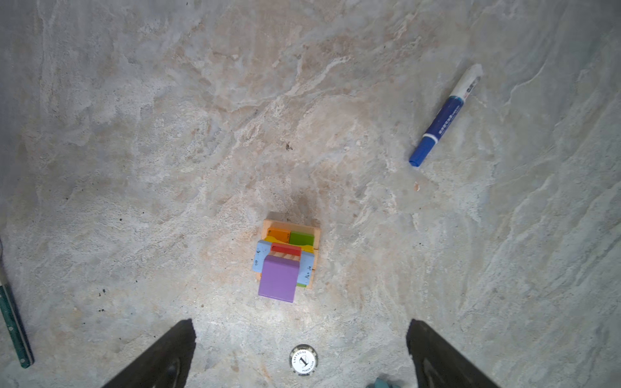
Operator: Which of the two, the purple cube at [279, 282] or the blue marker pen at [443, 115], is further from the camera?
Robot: The blue marker pen.
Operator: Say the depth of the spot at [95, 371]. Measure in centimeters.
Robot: 31.6 cm.
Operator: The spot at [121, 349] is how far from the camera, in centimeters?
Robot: 31.3 cm.
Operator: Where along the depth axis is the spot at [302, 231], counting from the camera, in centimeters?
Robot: 27.9 cm.
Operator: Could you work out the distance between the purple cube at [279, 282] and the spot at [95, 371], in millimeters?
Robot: 353 mm.
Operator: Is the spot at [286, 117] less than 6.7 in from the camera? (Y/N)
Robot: N.
